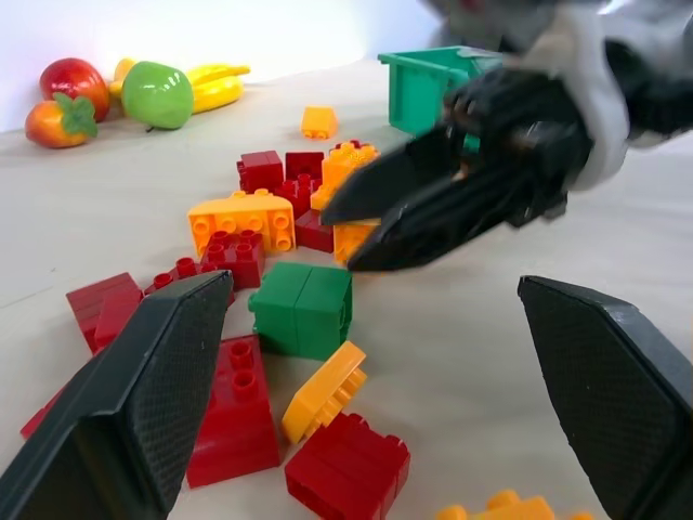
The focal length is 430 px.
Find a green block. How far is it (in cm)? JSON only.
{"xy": [301, 306], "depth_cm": 16.6}
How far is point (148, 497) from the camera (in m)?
0.063
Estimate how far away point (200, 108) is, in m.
0.523
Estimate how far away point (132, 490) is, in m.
0.060
